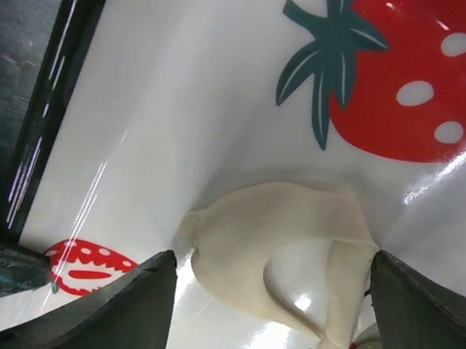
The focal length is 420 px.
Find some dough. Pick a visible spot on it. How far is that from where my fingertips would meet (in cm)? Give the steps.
Where the fingertips would meet: at (273, 259), depth ≈ 14.9 cm
Dough: at (265, 216), depth ≈ 13.9 cm
Ahead = object depth - fingertip depth = 13.9 - 14.9 = -1.0 cm
Right of the fingertips ≈ -0.2 cm
Down from the fingertips ≈ -1.5 cm
Total distance = √(ahead² + right² + down²) = √((-1.0)² + (-0.2)² + (-1.5)²) = 1.8 cm
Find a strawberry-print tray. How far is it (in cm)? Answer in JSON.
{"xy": [398, 88], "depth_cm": 11.7}
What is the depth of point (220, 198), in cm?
14.0
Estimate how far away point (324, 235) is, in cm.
14.2
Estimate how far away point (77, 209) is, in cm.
14.5
